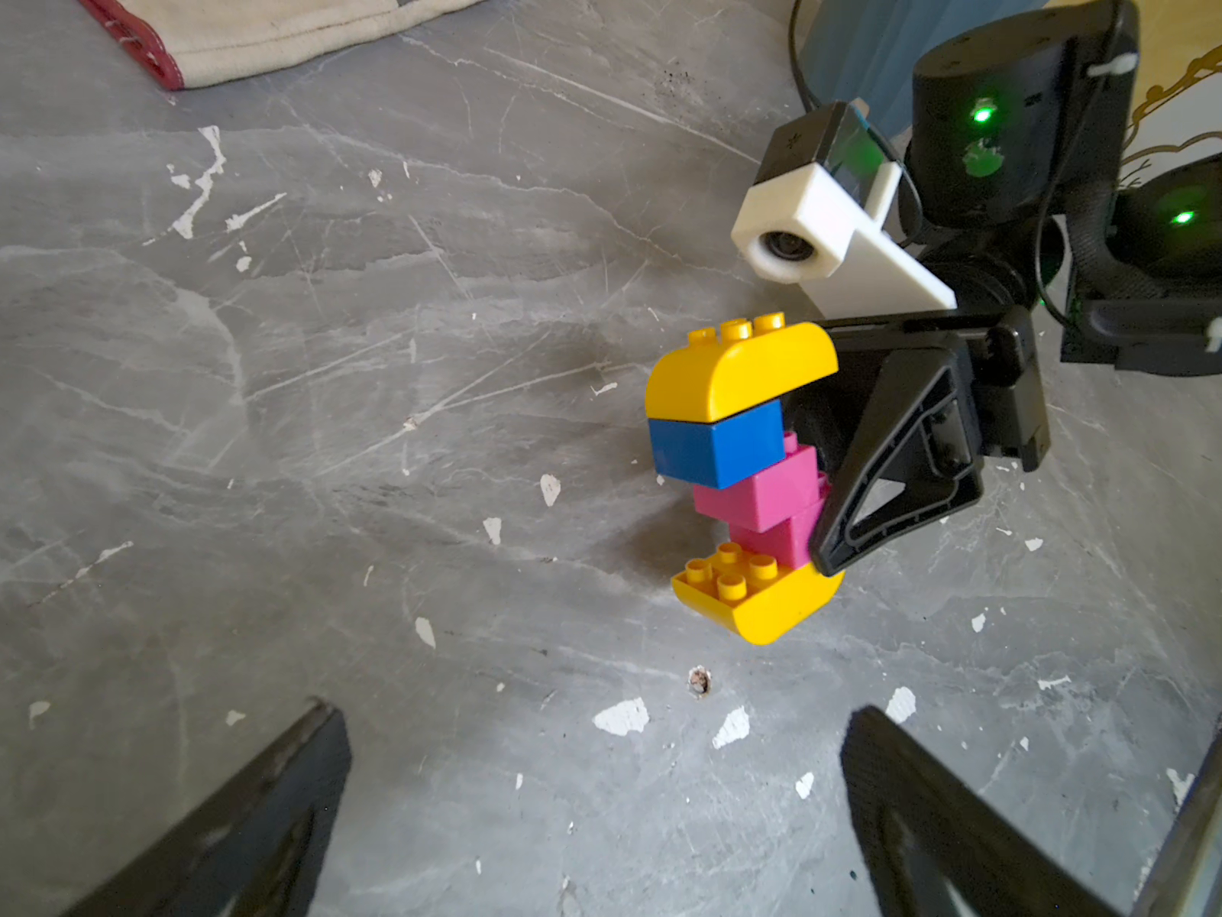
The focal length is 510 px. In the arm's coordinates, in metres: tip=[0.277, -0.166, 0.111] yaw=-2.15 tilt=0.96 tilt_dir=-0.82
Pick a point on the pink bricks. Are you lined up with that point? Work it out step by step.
Pink bricks: pixel (756, 500)
Spot straight below the gripper: (492, 721)
Gap right in the image ≈ 0.069 m
Gap up in the image ≈ 0.062 m
Image right, in the arm's axes = (cos(yaw), sin(yaw)) = (cos(-2.15), sin(-2.15)) = (-0.547, -0.837)
Image up, in the arm's axes = (-sin(yaw), cos(yaw)) = (0.837, -0.547)
Move = gap right × image right + gap up × image up = 0.069 × (-0.547, -0.837) + 0.062 × (0.837, -0.547) = (0.014, -0.092) m
New position = tip + move = (0.277, -0.166) + (0.014, -0.092) = (0.291, -0.258) m
Distance to move = √(0.014² + (-0.092)²) = 0.093 m
Lined up (within 0.02 m)? 0.093 ≥ 0.02, so no
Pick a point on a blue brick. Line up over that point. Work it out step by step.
Blue brick: pixel (714, 448)
Spot straight below the gripper: (492, 721)
Gap right in the image ≈ 0.050 m
Gap up in the image ≈ 0.073 m
Image right, in the arm's axes = (cos(yaw), sin(yaw)) = (cos(-2.15), sin(-2.15)) = (-0.547, -0.837)
Image up, in the arm's axes = (-sin(yaw), cos(yaw)) = (0.837, -0.547)
Move = gap right × image right + gap up × image up = 0.050 × (-0.547, -0.837) + 0.073 × (0.837, -0.547) = (0.034, -0.082) m
New position = tip + move = (0.277, -0.166) + (0.034, -0.082) = (0.311, -0.248) m
Distance to move = √(0.034² + (-0.082)²) = 0.089 m
Lined up to begin with (within 0.02 m)? 0.089 ≥ 0.02, so no
